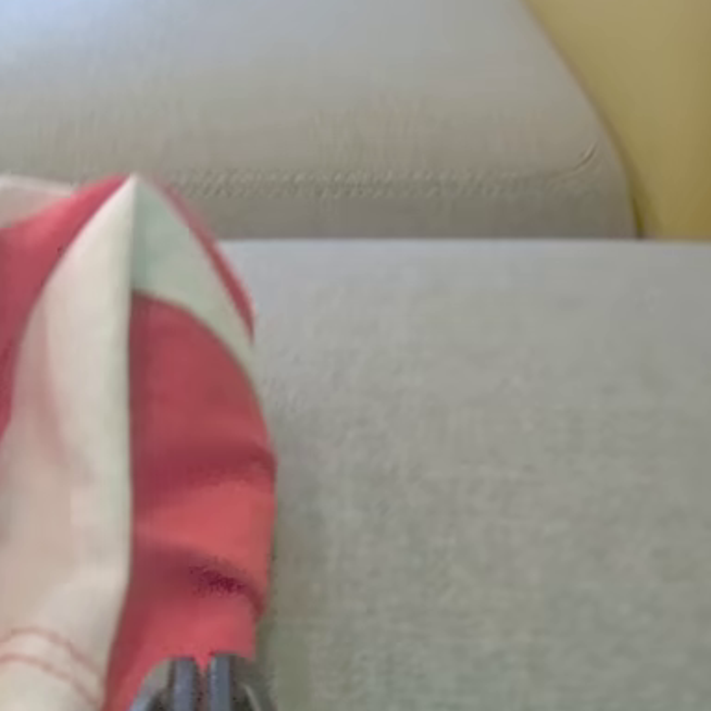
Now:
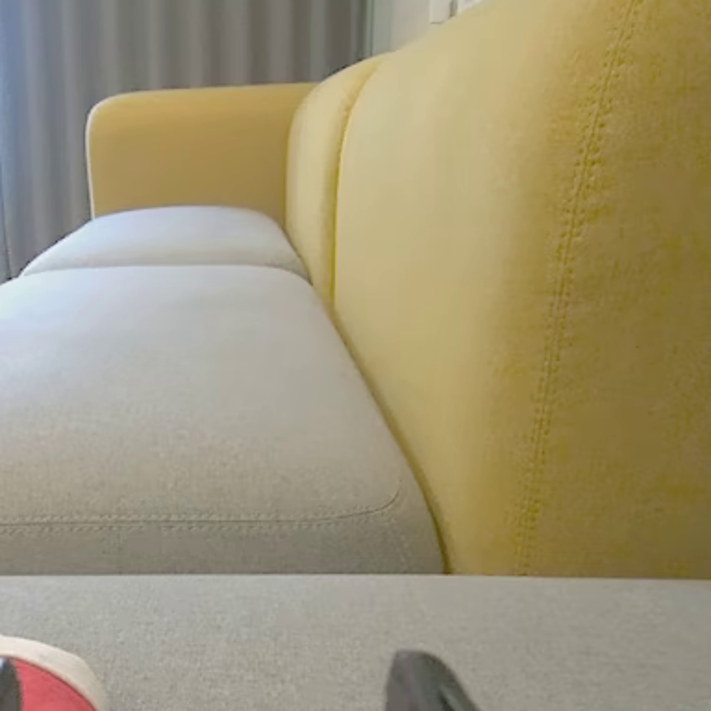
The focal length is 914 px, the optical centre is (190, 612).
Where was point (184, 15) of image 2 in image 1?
out of view
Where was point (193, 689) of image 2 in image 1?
[369, 378]
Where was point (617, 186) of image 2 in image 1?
out of view
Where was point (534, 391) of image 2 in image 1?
out of view
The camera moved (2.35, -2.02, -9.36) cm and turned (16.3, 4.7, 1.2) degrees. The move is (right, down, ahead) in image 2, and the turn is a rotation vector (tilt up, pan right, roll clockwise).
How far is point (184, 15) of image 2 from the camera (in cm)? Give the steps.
Match in image 1: out of view, so can't triangulate
Depth by eye ≈ 324.1 cm
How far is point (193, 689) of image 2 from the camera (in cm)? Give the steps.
Match in image 1: (369, 378)
Lens distortion: small
With the camera's turn undone = (369, 378) rotated by (-16.3, -4.7, -1.2) degrees = (285, 642)
Disparity in x = 285 − 193 = 92 px
Pixels from centre = 285 − 190 = 95 px
Depth = (focal length × move right − pixels from centre × move ahead) / disparity = (914 × 2.35 − 95 × (-9.36)) / 92 = (2147.9 − (-889.2)) / 92 = 3037.1 / 92 = 33.0 cm
